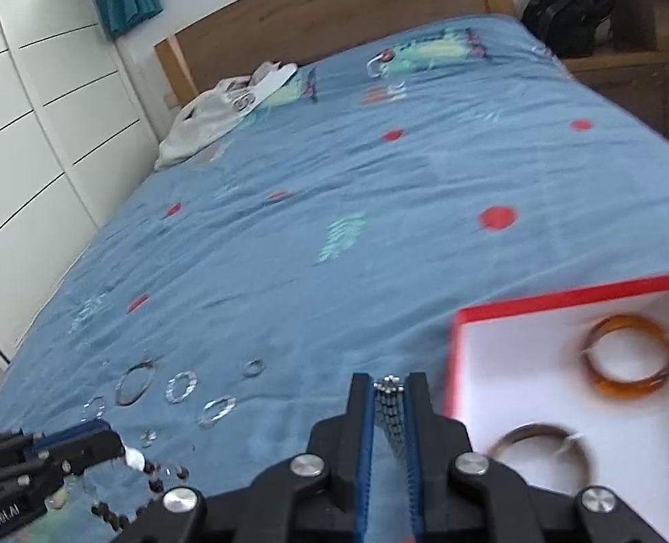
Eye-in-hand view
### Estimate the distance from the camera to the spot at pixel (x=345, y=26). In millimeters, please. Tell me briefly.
1468 millimeters.

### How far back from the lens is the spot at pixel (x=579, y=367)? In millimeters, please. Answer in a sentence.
It's roughly 262 millimeters from the lens.

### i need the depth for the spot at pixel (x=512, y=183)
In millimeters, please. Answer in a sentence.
It's 491 millimeters away.

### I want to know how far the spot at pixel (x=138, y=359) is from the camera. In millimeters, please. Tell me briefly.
Estimated at 494 millimeters.

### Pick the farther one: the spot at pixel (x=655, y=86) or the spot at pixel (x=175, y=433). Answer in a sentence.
The spot at pixel (x=655, y=86) is the more distant one.

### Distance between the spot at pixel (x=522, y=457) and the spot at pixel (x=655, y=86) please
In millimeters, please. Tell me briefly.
roughly 1560 millimeters

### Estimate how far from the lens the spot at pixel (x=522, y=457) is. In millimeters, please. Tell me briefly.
Roughly 231 millimeters from the viewpoint.

